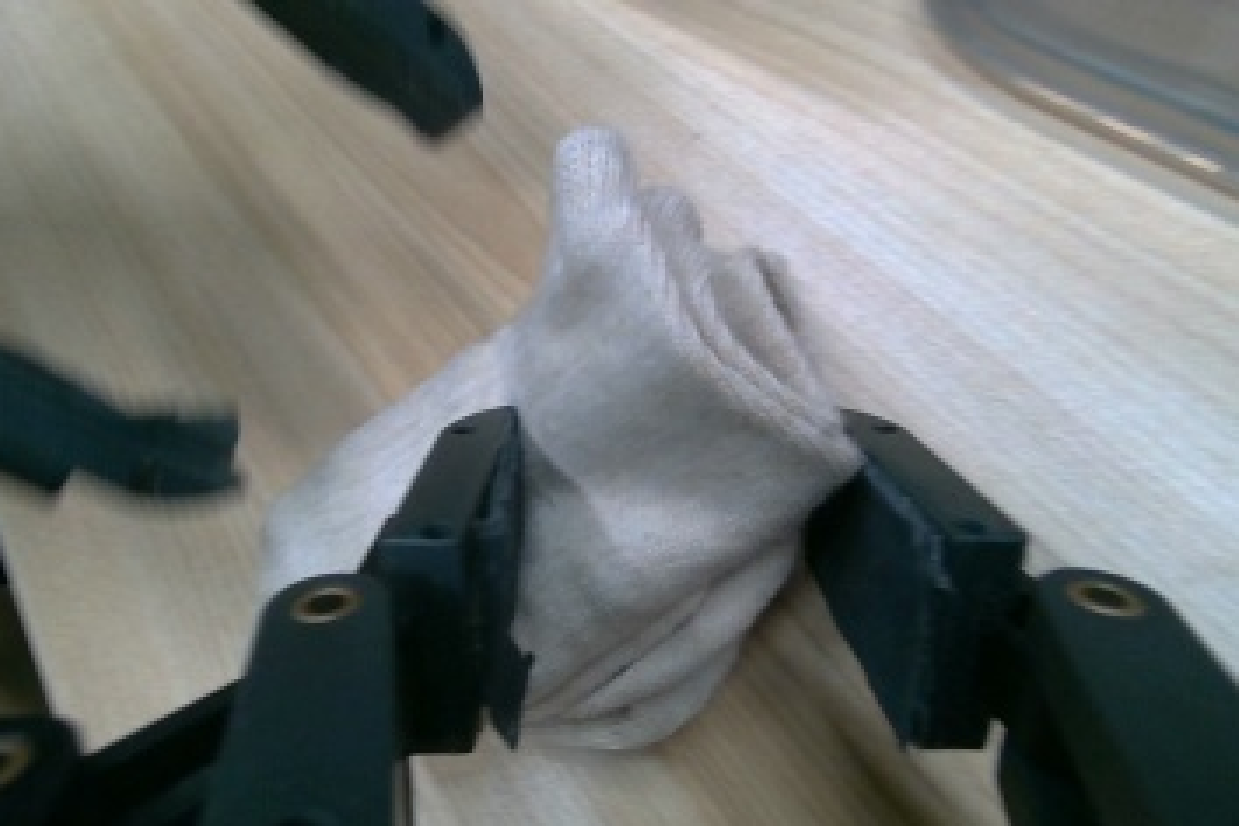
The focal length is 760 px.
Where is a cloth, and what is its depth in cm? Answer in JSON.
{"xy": [691, 449], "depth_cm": 7.9}
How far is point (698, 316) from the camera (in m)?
0.08
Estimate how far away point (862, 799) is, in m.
0.10
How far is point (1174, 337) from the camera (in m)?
0.11
